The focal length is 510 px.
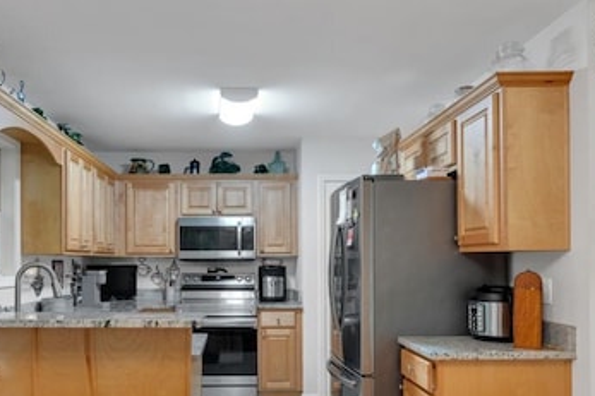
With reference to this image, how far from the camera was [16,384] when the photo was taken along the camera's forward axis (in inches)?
77.3

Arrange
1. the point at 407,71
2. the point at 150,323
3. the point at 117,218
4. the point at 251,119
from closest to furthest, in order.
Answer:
the point at 150,323 < the point at 407,71 < the point at 251,119 < the point at 117,218

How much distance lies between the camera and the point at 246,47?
9.11 ft

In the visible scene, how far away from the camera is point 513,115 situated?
2462mm

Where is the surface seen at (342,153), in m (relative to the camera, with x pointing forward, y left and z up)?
(4.98, -0.39, 0.40)

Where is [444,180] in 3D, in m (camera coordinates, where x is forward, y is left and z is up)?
(2.94, -0.79, 0.08)

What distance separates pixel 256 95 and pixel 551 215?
1.90 meters

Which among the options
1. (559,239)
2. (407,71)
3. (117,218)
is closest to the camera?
(559,239)

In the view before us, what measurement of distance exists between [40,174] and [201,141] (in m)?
1.70

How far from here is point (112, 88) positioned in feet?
10.8

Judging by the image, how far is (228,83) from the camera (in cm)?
329

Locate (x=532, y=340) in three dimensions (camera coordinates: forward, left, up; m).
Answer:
(2.49, -1.09, -0.68)

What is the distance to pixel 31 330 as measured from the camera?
1980mm

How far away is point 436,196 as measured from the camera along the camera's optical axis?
2.92 meters

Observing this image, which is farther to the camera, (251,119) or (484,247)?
(251,119)

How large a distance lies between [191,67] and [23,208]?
1.61 meters

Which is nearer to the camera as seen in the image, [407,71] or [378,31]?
[378,31]

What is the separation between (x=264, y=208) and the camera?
508cm

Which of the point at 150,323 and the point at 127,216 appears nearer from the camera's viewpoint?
the point at 150,323

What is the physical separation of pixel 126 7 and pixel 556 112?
1.97 metres

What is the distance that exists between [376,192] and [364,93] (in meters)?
1.04

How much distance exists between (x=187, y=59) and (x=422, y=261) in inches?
67.5

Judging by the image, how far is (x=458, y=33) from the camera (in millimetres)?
2769
